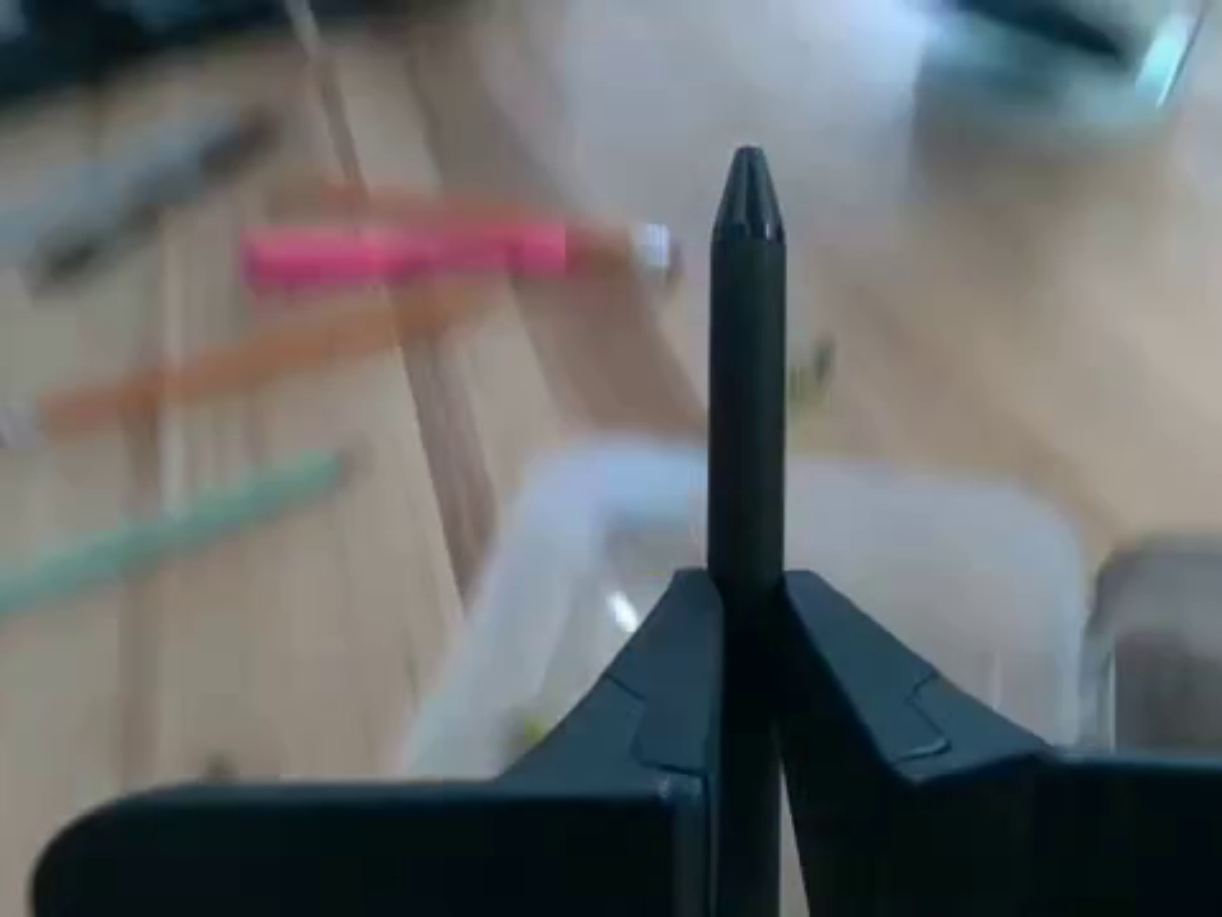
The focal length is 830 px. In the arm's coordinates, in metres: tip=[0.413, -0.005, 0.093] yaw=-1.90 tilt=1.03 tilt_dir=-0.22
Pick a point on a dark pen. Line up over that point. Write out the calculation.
Dark pen: at (742, 383)
Going straight down, the gripper lands at: (734, 601)
Gap right in the image ≈ 0.004 m
Gap up in the image ≈ 0.014 m
Image right, in the arm's axes = (cos(yaw), sin(yaw)) = (cos(-1.90), sin(-1.90)) = (-0.323, -0.946)
Image up, in the arm's axes = (-sin(yaw), cos(yaw)) = (0.946, -0.323)
Move = gap right · image right + gap up · image up = 0.004 · (-0.323, -0.946) + 0.014 · (0.946, -0.323) = (0.012, -0.008) m
Goal = tip + move = (0.413, -0.005) + (0.012, -0.008) = (0.425, -0.013) m
Length of the move = √(0.012² + (-0.008)²) = 0.014 m
Lined up before the move (within 0.02 m)? 0.014 < 0.02, so yes
